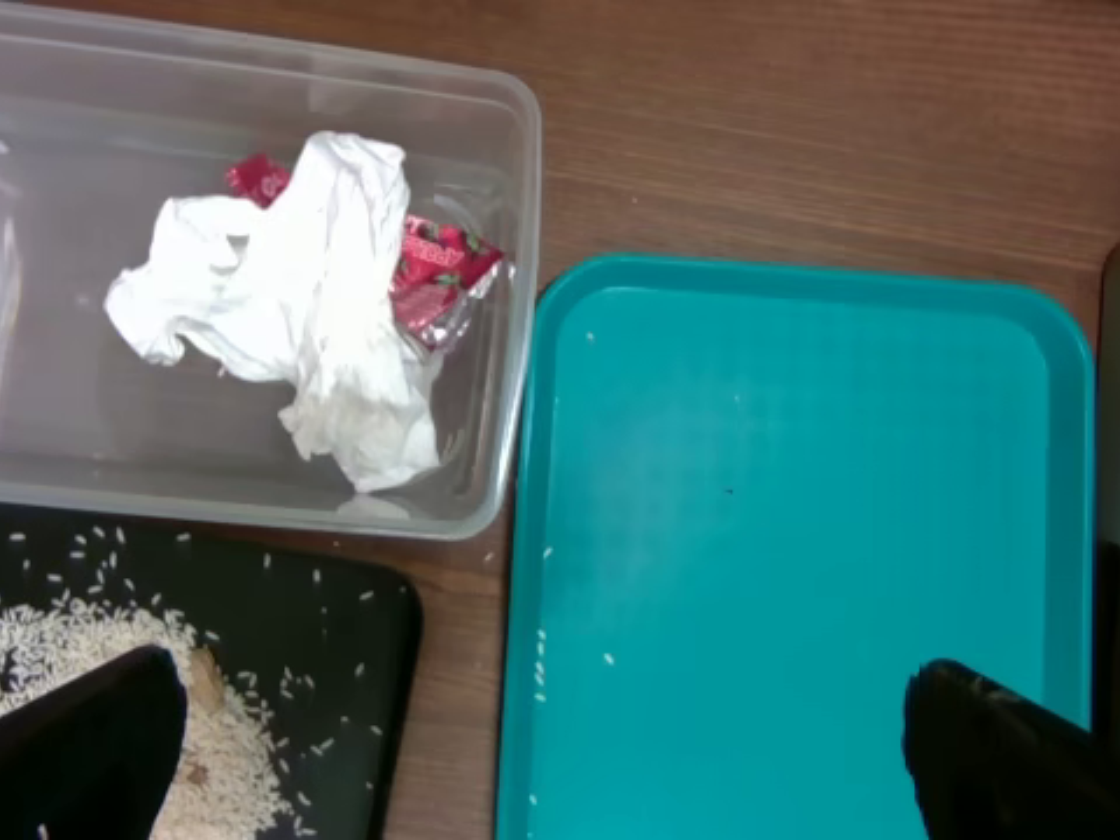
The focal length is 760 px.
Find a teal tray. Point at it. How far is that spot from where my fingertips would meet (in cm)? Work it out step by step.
Where the fingertips would meet: pixel (540, 690), depth ≈ 9.5 cm
Teal tray: pixel (803, 502), depth ≈ 40.0 cm
Forward = object depth - fingertip depth = 40.0 - 9.5 = 30.5 cm
Right of the fingertips ≈ 13.6 cm
Down from the fingertips ≈ 0.9 cm
Straight-line distance = √(forward² + right² + down²) = √(30.5² + 13.6² + 0.9²) = 33.4 cm
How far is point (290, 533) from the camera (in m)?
0.383
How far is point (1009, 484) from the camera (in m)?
0.409
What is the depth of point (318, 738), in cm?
37.1
